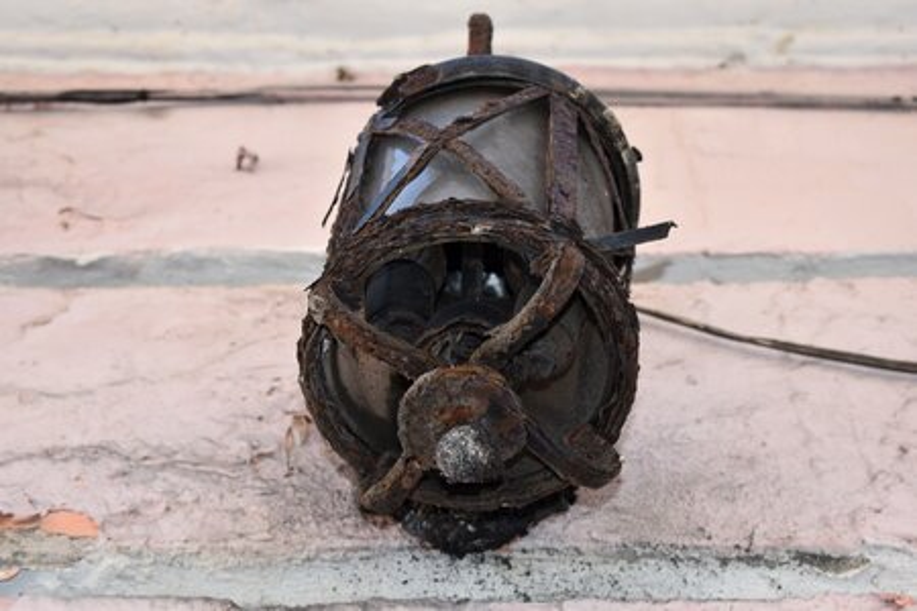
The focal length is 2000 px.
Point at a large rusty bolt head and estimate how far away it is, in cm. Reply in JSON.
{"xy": [461, 422], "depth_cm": 73.4}
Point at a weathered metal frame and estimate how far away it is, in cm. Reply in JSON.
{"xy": [494, 227], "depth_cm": 74.1}
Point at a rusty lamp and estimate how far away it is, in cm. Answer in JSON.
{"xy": [477, 300], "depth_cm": 82.5}
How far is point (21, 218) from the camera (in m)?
1.042
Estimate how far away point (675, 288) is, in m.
1.017
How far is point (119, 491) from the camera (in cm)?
88.8
